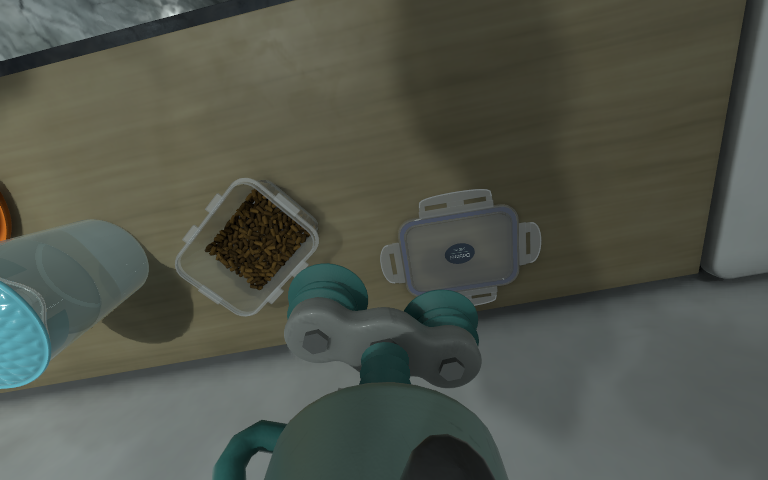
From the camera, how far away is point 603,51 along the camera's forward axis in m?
0.300

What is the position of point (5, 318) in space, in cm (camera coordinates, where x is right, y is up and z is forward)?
(-29.3, -6.1, 24.1)

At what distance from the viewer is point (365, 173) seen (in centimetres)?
34.3

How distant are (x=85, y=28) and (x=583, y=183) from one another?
1.503 m

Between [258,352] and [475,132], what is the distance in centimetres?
41.2

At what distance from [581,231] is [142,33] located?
97.2cm

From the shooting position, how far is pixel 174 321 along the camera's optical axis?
41.5 centimetres

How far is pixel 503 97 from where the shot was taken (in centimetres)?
31.5

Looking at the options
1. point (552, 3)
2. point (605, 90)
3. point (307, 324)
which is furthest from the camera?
point (605, 90)

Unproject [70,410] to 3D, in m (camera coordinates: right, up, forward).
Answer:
(-0.423, -0.230, 0.419)

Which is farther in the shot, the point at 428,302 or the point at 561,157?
the point at 561,157

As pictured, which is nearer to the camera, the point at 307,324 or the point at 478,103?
the point at 307,324

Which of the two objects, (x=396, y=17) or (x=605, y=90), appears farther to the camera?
(x=605, y=90)

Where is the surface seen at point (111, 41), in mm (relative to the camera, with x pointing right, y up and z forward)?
(-627, 456, 714)

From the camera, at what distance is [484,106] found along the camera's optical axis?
318 millimetres

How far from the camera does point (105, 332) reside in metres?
0.422

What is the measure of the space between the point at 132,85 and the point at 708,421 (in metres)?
0.595

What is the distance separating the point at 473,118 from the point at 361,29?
0.139 metres

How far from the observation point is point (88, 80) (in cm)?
31.1

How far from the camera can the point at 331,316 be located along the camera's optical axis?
0.102m

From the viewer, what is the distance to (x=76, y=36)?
1.019 m

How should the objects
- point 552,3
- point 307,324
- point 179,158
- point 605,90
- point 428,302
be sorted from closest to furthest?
point 307,324 < point 428,302 < point 552,3 < point 605,90 < point 179,158

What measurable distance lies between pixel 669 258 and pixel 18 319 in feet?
2.137
